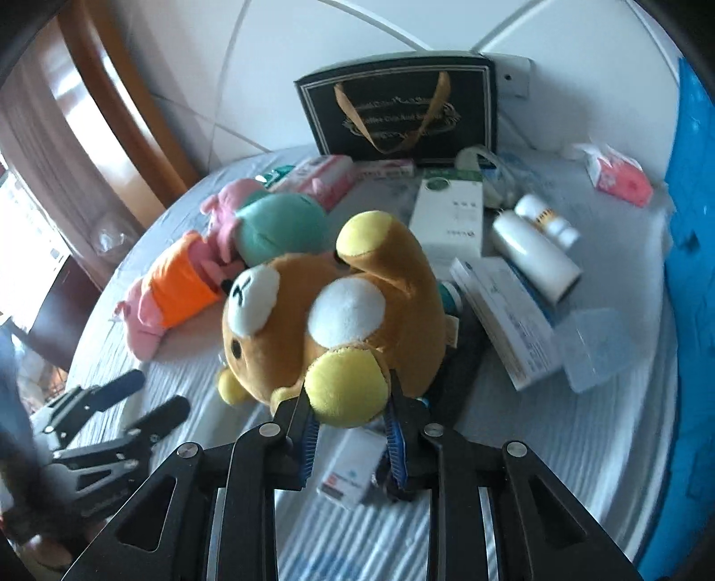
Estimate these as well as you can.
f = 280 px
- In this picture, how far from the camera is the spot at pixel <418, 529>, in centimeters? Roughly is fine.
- Roughly 15 centimeters
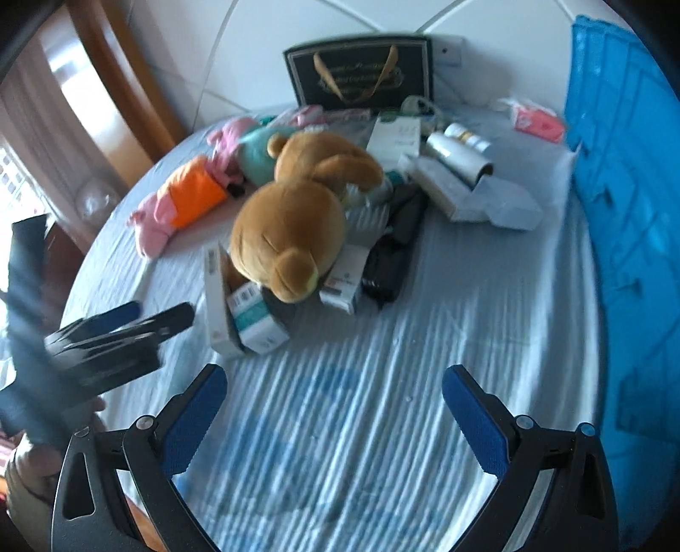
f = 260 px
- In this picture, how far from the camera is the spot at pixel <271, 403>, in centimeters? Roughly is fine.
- Roughly 22 centimeters
